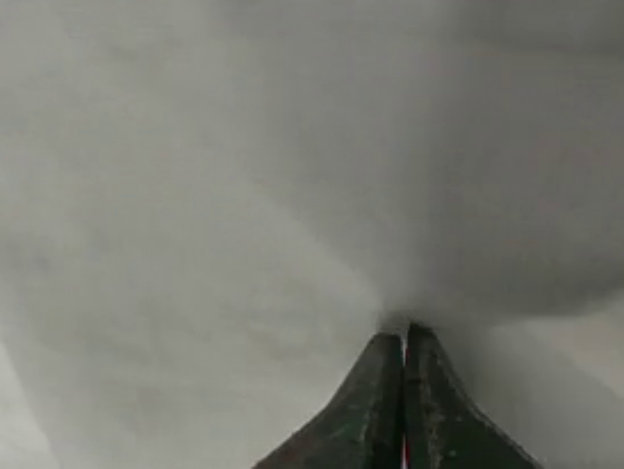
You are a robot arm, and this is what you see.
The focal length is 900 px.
### camera to point (26, 299) distance pls
Give it in centimetres. Just the number.
20.5

### Does point (447, 237) appear deeper in the image than point (504, 23)?
yes

### Which one's further back, point (178, 399) or point (429, 217)?
point (178, 399)

### Figure out whether point (383, 112) or point (251, 185) is nearer the camera.
point (383, 112)

